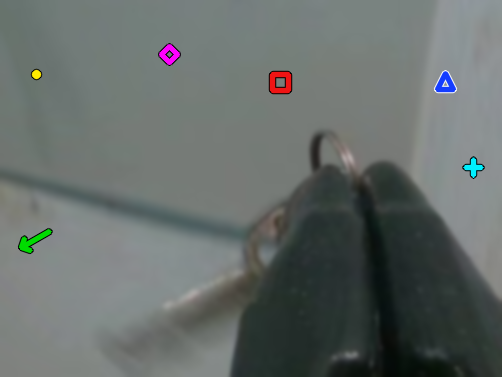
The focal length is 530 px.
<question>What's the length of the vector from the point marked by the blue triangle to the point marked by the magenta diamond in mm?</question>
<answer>116 millimeters</answer>
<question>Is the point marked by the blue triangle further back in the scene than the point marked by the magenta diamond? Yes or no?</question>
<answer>No.</answer>
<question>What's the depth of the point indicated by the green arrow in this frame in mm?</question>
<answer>The point indicated by the green arrow sits about 313 millimeters away.</answer>
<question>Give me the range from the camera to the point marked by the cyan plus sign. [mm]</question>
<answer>Its depth is about 189 millimeters.</answer>
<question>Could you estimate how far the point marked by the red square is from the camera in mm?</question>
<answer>208 millimeters from the camera.</answer>
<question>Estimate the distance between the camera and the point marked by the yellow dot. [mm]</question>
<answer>I'd say 262 millimeters.</answer>
